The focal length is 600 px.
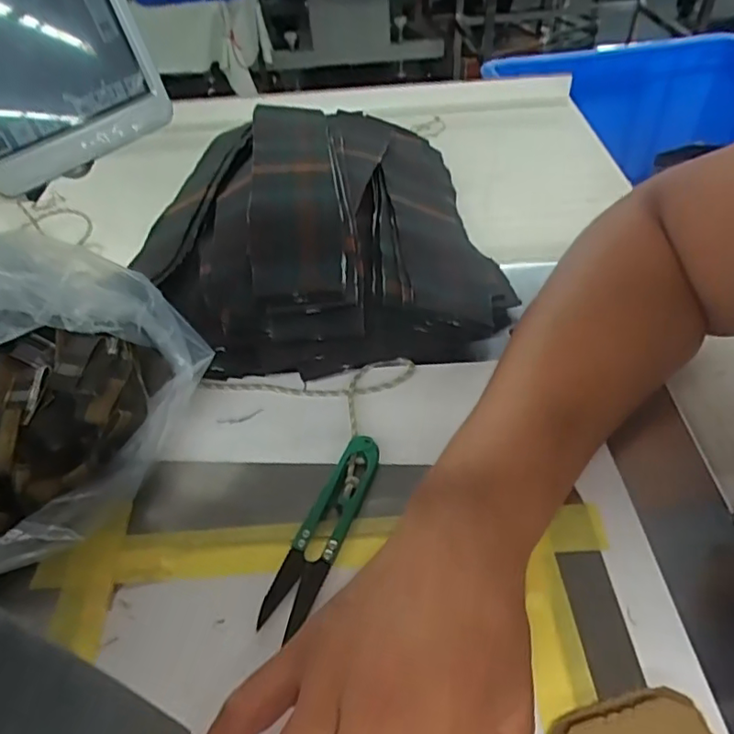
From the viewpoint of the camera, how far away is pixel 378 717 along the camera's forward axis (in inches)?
7.54

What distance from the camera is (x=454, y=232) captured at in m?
0.437

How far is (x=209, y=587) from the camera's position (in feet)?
0.913

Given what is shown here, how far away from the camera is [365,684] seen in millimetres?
196

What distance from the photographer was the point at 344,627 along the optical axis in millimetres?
218

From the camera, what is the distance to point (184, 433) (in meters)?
0.337

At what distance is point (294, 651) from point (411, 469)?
0.387ft

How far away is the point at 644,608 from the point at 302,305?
0.758 feet

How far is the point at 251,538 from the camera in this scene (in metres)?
0.292

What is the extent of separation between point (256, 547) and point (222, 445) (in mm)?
68

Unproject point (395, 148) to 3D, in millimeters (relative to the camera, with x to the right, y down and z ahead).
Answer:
(25, -189, 514)

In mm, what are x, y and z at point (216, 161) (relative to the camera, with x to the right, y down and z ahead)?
(-126, -173, 500)

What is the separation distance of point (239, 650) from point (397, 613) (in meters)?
0.084

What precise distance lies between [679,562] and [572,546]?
0.531 feet

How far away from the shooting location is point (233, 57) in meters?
2.073

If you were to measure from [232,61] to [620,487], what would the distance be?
2202 millimetres

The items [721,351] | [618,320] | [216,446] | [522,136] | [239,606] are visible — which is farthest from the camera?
[522,136]

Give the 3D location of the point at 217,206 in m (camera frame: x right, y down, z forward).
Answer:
(-0.110, -0.118, 0.439)

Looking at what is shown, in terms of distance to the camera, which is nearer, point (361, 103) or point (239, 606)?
point (239, 606)

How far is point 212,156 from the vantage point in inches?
20.33

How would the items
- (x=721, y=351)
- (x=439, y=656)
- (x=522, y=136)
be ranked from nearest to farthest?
1. (x=439, y=656)
2. (x=721, y=351)
3. (x=522, y=136)

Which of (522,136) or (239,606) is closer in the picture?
(239,606)

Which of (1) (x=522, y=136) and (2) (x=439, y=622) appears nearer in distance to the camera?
(2) (x=439, y=622)
